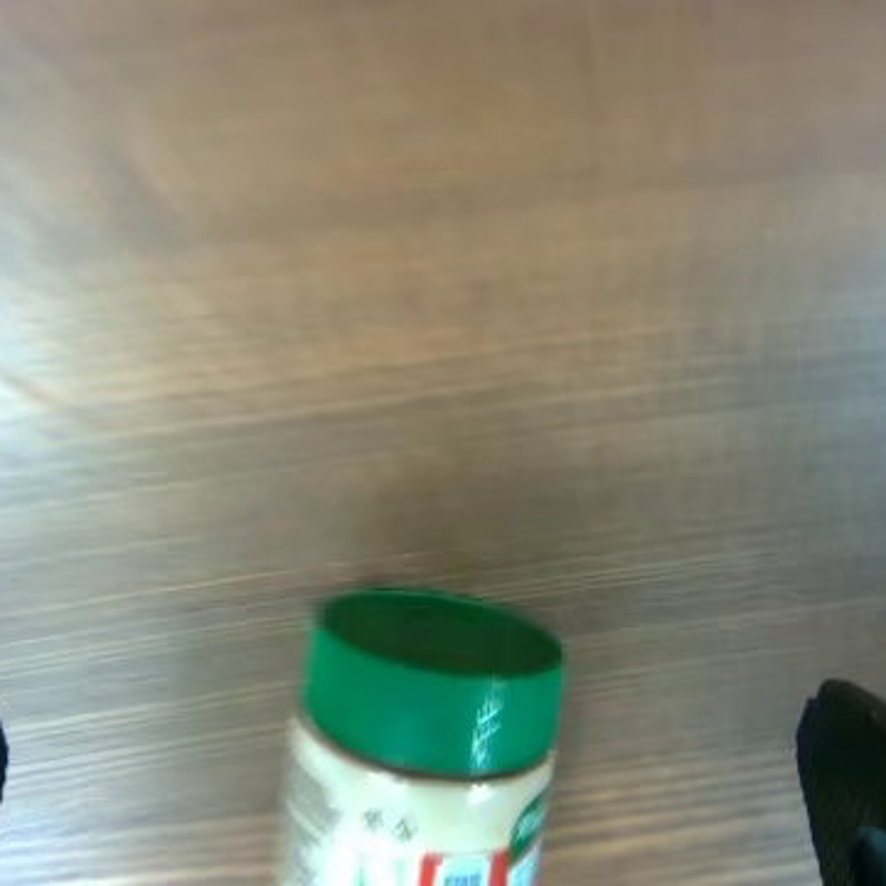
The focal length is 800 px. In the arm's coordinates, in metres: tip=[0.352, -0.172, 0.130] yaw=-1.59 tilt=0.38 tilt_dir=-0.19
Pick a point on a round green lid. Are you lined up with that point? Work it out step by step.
Round green lid: at (407, 692)
Going straight down, the gripper lands at: (369, 524)
Error right in the picture ≈ 0.007 m
Error up in the picture ≈ -0.027 m
Picture right, in the arm's axes = (cos(yaw), sin(yaw)) = (cos(-1.59), sin(-1.59)) = (-0.019, -1.000)
Picture up, in the arm's axes = (-sin(yaw), cos(yaw)) = (1.000, -0.019)
Move = error right * picture right + error up * picture up = 0.007 * (-0.019, -1.000) + (-0.027) * (1.000, -0.019) = (-0.027, -0.006) m
Target = tip + move = (0.352, -0.172) + (-0.027, -0.006) = (0.325, -0.178) m
Distance to move = sqrt((-0.027)^2 + (-0.006)^2) = 0.028 m
Lined up (within 0.02 m)? 0.028 >= 0.02, so no
